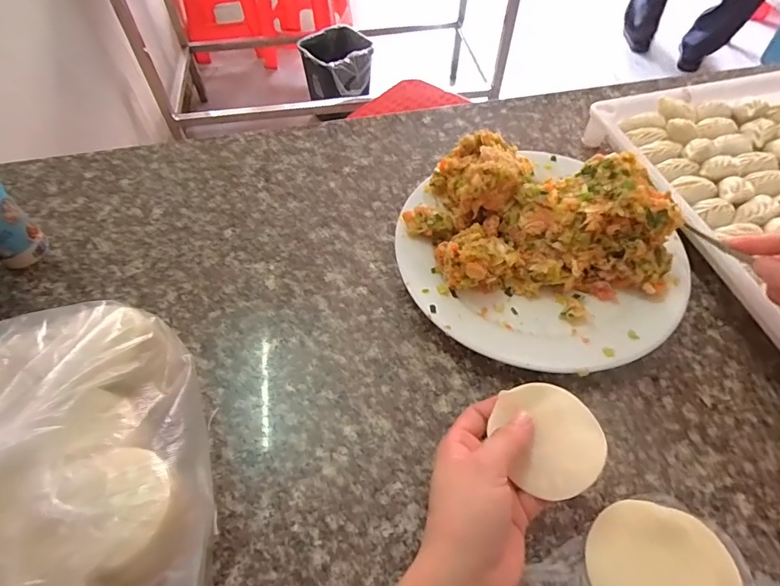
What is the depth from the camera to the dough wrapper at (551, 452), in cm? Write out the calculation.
Opposite edges: (487, 437), (605, 437)
Actual size across the line of sight ≈ 7.7 cm
Size in the image = 605 - 487 = 118 px
Focal length ≈ 450 px
Depth = focal length · actual size / size in the image = 450 · 7.7 / 118 = 29.4 cm
